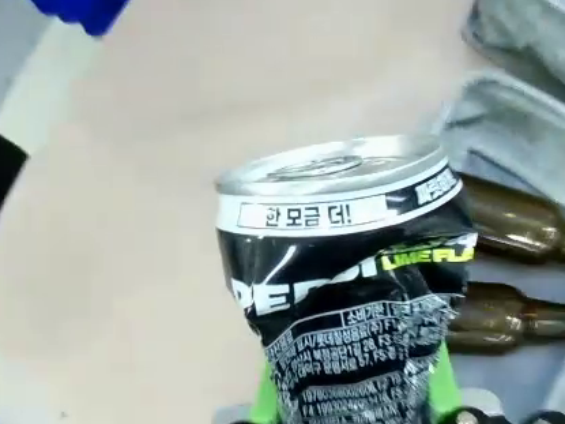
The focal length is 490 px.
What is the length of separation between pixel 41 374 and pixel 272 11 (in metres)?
0.41

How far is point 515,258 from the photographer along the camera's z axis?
1.096ft

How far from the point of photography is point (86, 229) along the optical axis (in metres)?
0.43

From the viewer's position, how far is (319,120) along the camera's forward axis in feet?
1.36

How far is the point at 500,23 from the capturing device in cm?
35.8

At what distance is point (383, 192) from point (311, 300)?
0.99 inches

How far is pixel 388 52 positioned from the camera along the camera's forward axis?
417 mm

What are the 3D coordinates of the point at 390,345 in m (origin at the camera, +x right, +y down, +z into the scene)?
(0.022, 0.027, 0.098)

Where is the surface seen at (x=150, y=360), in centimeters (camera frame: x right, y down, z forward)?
(-11.2, 12.6, 39.7)

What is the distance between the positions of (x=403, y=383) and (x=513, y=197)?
27.6 centimetres

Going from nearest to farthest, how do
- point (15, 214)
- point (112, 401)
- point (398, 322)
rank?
point (398, 322) < point (112, 401) < point (15, 214)

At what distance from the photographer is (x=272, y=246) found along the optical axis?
0.310 feet

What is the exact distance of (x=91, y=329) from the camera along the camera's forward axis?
16.19 inches

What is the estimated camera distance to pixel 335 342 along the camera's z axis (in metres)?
0.10

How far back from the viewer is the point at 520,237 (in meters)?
0.32

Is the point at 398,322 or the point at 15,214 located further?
the point at 15,214

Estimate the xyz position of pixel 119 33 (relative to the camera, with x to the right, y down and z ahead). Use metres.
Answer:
(-0.166, -0.186, 0.468)

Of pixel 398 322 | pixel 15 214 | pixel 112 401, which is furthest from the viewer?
pixel 15 214

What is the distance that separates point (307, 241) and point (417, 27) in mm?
387

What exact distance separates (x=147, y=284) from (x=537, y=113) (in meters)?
0.34

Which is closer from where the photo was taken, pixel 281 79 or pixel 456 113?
pixel 456 113

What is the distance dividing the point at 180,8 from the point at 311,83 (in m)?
0.16

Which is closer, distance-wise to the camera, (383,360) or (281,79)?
(383,360)
